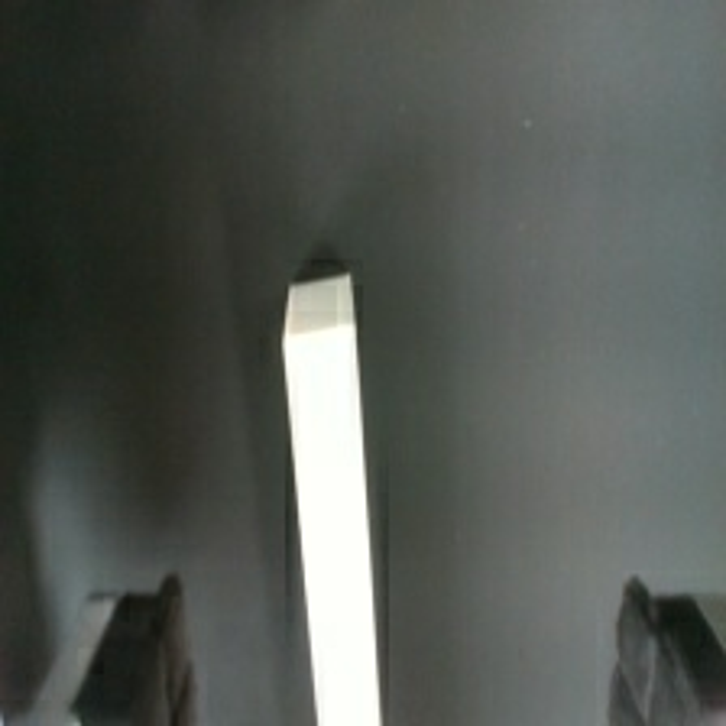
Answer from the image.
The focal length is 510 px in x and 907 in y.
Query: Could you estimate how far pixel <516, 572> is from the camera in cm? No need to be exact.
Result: 20 centimetres
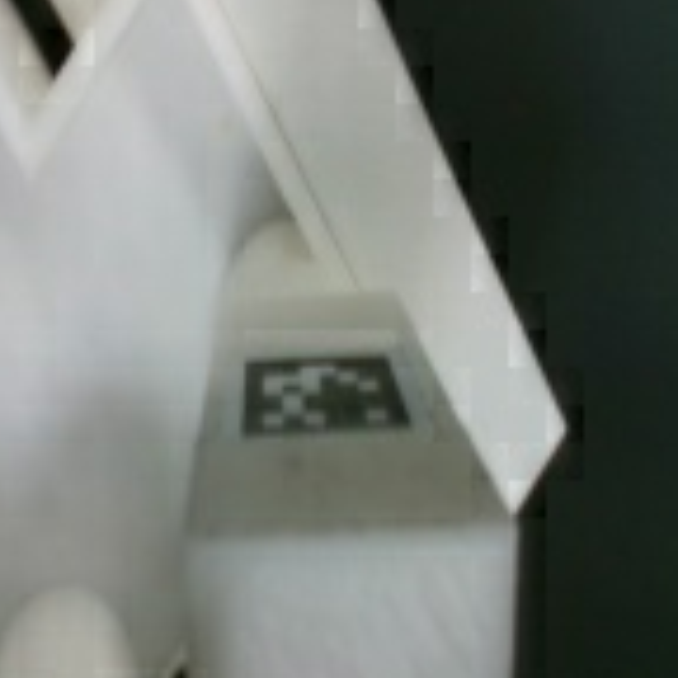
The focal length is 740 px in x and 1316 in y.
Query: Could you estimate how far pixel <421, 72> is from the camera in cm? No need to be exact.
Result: 17 centimetres
